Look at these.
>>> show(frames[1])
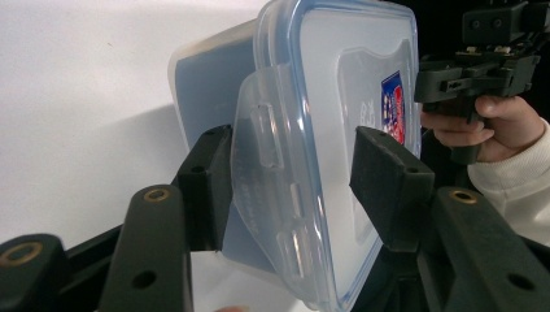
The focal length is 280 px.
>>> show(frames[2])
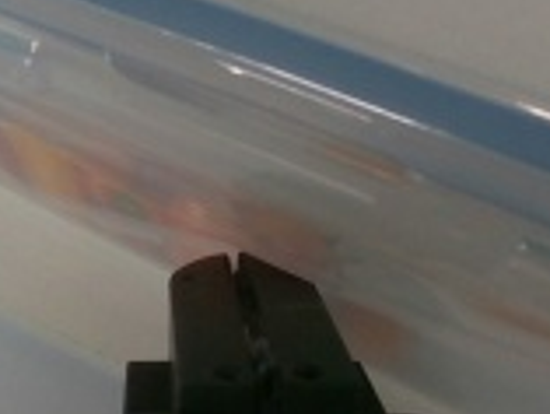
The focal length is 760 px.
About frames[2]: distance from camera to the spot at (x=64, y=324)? 0.144m.
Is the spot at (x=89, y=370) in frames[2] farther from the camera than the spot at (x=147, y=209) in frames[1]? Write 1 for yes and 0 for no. 1
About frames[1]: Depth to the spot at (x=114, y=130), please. 0.131m.
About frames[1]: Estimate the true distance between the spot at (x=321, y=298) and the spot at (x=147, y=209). 0.064m.
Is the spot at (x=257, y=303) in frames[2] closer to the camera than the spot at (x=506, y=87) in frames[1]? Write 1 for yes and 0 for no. 1
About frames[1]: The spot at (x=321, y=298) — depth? 0.093m.
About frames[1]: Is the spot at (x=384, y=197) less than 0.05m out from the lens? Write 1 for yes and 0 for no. 0
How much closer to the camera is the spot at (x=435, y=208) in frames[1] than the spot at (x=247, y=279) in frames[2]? 0.039m.
